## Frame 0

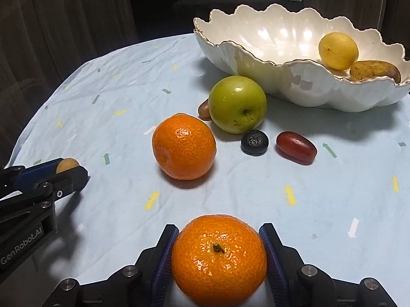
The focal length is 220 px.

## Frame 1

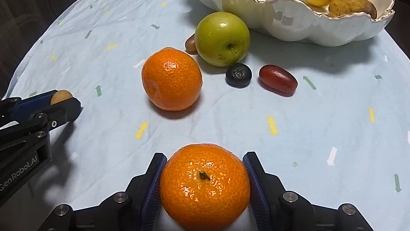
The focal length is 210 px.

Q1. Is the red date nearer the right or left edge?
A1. right

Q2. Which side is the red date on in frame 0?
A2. right

